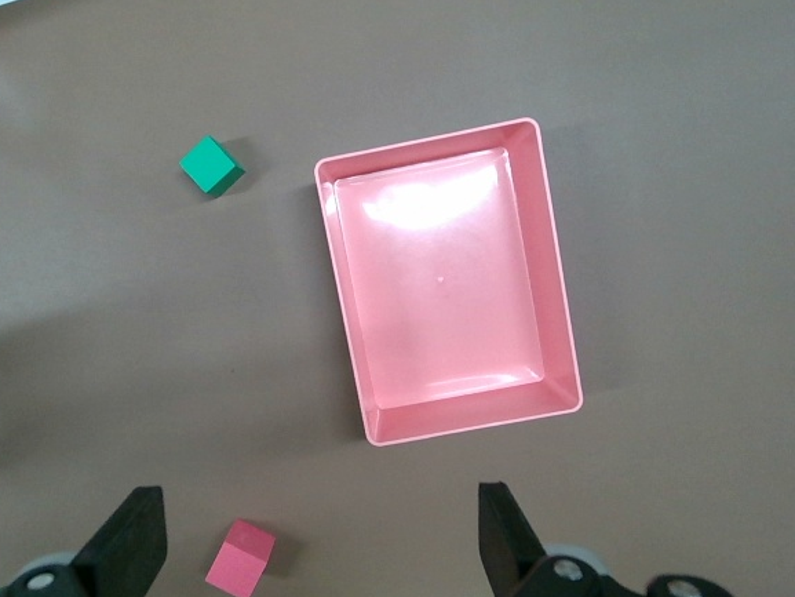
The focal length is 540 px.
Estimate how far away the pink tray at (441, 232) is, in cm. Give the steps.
Physical size ≈ 32.5 cm
Edge pixels: (425, 140), (478, 426)
Size in pixels = √((478 − 425)² + (426 − 140)²) = 291 px
Distance from the camera = focal length × physical size ÷ size in pixels = 540 × 32.5 ÷ 291 = 60.3 cm
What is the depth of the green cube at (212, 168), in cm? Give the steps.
Physical size ≈ 5.9 cm
Edge pixels: (193, 148), (229, 186)
Size in pixels = √((229 − 193)² + (186 − 148)²) = 52 px
Distance from the camera = focal length × physical size ÷ size in pixels = 540 × 5.9 ÷ 52 = 61.3 cm
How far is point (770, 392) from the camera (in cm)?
66.7
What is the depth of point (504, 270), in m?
0.664
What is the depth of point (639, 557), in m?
0.696
